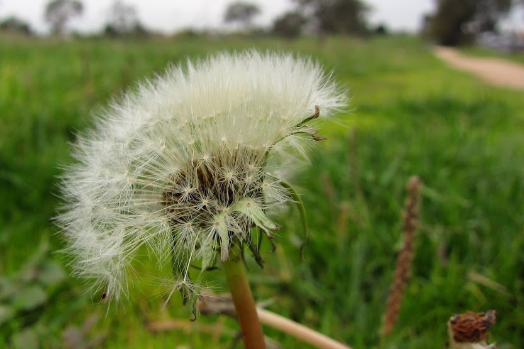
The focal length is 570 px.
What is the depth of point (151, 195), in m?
0.19
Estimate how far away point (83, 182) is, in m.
0.20
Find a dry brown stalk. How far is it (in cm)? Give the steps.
Pixel: (404, 254)
Edges: (387, 336), (418, 177)
Span in the image = sqrt((418 - 387)^2 + (336 - 177)^2) = 162 px
Real span ≈ 5.8 cm
Distance from the camera = focal length * real span / span in the image = 570 * 5.8 / 162 = 20.4 cm
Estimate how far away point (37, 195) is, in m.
0.43
